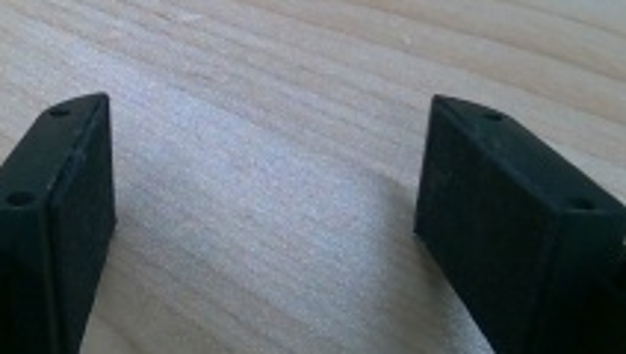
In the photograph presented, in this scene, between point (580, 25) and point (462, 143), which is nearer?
point (462, 143)

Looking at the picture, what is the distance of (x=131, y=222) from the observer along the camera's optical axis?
4.09 inches

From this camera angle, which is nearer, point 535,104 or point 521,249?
point 521,249

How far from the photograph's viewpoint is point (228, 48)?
0.121m

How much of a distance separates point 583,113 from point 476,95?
1.9 centimetres

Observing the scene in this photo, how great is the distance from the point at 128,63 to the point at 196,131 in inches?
0.78

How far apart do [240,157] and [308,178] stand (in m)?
0.012

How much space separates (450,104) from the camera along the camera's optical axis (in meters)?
0.092

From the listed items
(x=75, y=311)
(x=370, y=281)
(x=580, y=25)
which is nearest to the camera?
(x=75, y=311)

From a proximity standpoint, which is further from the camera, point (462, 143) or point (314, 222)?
point (314, 222)

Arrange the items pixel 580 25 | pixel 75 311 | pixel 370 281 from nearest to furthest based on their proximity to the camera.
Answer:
pixel 75 311 → pixel 370 281 → pixel 580 25

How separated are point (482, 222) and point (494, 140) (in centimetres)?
1.0

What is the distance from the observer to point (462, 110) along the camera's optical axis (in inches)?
3.57

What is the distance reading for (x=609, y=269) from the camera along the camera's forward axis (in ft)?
0.239

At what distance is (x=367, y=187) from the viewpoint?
0.113 metres

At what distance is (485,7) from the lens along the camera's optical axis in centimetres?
13.4

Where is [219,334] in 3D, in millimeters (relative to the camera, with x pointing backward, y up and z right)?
(-99, -24, -15)

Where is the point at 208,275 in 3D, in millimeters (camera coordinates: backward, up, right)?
(-102, -16, -17)

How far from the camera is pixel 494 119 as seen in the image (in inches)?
3.50

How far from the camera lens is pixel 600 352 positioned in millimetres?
75

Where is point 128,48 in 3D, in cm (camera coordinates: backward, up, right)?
(-11.8, 2.5, -3.6)

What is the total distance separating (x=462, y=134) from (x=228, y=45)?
0.178 ft

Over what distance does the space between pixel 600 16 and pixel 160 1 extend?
0.294ft
